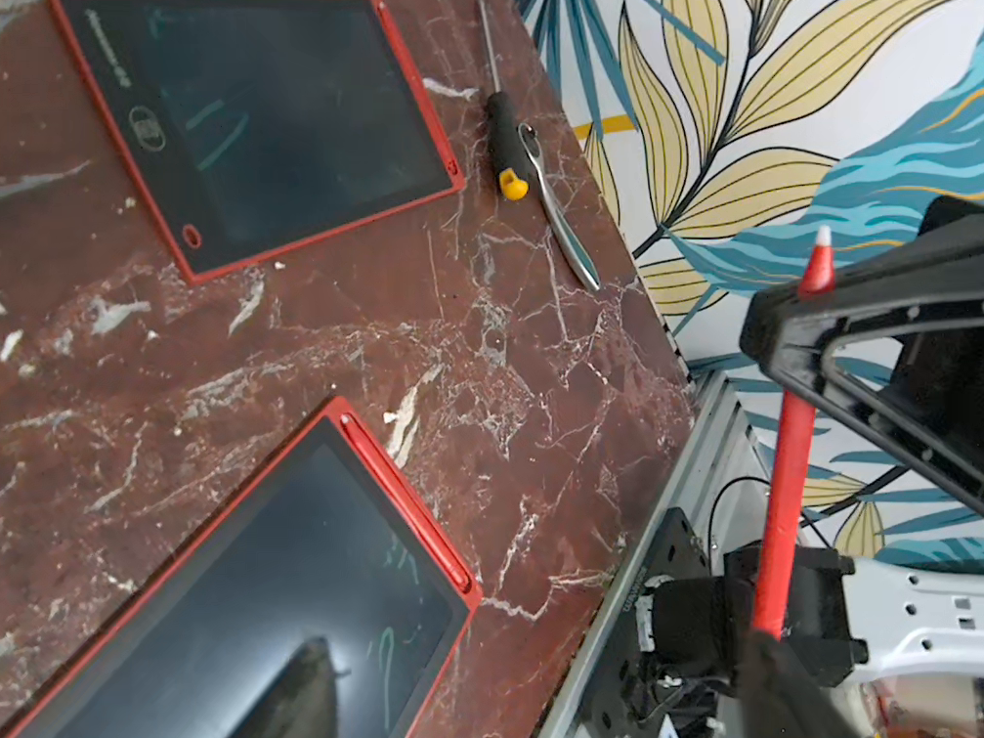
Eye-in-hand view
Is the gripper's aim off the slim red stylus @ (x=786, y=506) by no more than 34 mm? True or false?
false
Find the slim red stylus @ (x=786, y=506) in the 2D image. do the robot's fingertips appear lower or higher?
The robot's fingertips are lower in the 2D image.
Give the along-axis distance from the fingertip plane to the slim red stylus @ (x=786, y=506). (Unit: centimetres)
6.7 cm along the approach axis.
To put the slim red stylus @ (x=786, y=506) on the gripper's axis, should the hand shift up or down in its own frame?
It's down in the gripper's frame.
